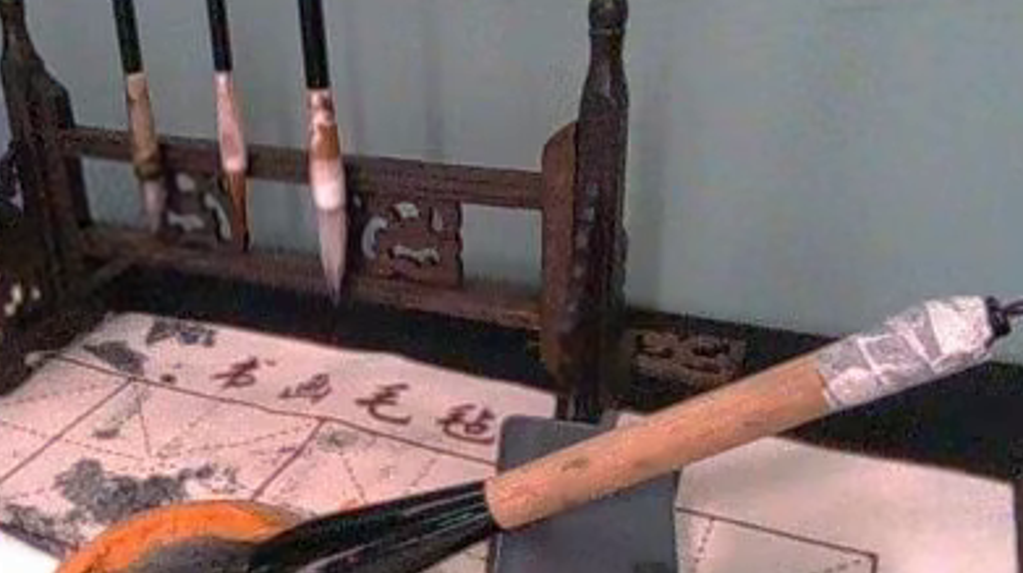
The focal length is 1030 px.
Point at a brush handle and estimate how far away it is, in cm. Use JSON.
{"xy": [940, 336], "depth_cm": 20.0}
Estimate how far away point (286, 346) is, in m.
0.473
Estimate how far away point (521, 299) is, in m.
0.375
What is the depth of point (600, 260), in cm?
34.6
